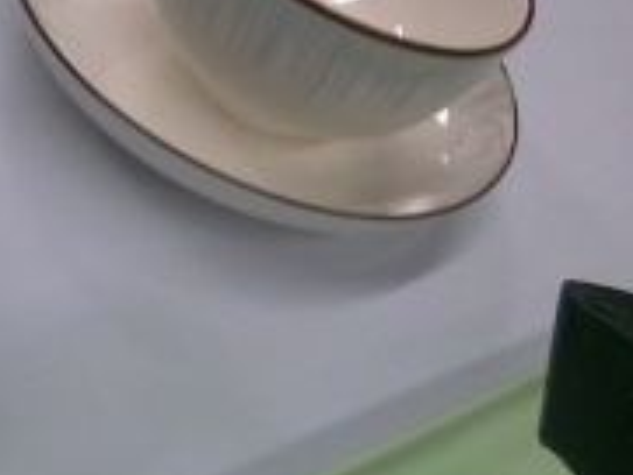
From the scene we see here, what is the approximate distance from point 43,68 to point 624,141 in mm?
269

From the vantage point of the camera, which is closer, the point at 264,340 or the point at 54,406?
the point at 54,406

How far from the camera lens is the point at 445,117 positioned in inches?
11.31

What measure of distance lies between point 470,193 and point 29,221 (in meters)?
0.13

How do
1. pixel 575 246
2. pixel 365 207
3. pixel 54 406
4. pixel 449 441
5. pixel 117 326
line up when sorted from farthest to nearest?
pixel 575 246, pixel 365 207, pixel 449 441, pixel 117 326, pixel 54 406

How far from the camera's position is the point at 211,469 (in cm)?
18.0

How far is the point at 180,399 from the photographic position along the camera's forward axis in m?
0.19

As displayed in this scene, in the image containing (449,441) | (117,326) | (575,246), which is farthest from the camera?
(575,246)

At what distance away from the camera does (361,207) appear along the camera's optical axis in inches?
9.69

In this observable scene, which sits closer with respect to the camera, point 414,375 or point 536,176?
point 414,375

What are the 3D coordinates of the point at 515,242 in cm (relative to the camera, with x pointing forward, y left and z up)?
(29.3, -7.0, -0.2)

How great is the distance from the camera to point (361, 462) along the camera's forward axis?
0.601 feet

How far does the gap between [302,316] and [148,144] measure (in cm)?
6.8

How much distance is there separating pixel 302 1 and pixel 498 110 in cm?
11.8

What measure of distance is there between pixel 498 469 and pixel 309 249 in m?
0.08

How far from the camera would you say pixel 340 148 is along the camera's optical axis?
266 millimetres

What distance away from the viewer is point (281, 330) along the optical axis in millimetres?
216

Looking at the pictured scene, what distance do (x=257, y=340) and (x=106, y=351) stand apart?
44mm

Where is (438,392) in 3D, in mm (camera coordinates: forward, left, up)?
(229, -34, -46)

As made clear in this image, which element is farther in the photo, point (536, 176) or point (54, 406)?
point (536, 176)

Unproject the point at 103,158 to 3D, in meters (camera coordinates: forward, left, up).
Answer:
(0.223, 0.064, 0.024)

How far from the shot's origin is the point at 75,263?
19.6 cm

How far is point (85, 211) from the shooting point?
20.8 centimetres
